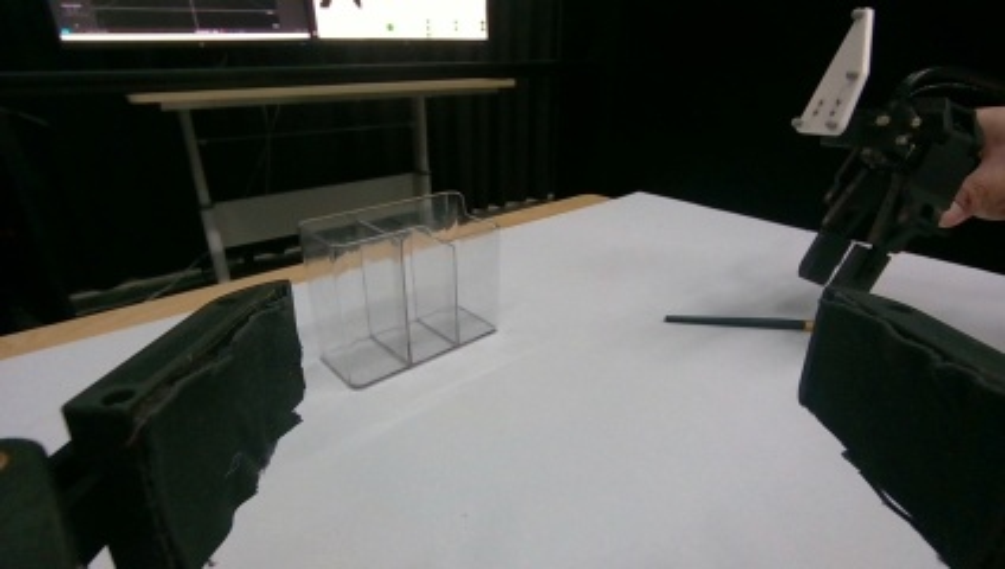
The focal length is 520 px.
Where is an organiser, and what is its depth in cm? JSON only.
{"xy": [404, 254], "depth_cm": 33.0}
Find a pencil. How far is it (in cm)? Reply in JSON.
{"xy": [709, 321], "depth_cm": 42.4}
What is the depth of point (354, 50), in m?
1.695
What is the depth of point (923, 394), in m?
0.068
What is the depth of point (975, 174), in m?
0.329
